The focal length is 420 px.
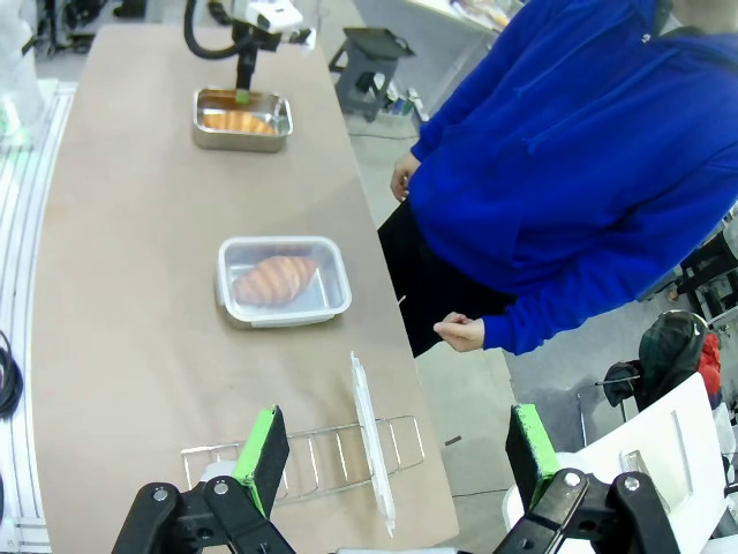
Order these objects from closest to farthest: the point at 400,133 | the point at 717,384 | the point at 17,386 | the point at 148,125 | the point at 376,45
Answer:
1. the point at 17,386
2. the point at 148,125
3. the point at 717,384
4. the point at 376,45
5. the point at 400,133

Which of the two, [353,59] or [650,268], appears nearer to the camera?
[650,268]

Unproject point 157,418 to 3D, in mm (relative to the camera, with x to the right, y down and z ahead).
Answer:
(-279, 175, 486)

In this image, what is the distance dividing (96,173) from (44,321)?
27.5 cm

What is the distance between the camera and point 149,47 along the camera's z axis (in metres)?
0.768

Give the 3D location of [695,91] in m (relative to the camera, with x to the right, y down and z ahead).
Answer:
(0.397, -0.235, 0.355)

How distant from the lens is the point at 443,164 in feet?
2.300

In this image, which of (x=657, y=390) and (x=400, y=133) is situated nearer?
(x=657, y=390)

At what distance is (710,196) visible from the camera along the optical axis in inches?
15.58

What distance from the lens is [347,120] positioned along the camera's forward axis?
2355mm

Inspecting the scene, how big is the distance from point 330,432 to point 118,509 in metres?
0.320

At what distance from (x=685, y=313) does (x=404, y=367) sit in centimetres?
172.3

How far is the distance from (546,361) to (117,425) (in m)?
2.122

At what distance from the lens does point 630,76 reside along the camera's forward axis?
0.401 m

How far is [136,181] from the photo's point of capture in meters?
0.622

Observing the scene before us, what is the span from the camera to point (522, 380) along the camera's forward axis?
1.985m

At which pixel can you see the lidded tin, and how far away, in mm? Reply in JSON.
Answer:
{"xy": [242, 140], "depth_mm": 714}

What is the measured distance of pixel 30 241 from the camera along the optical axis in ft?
2.012
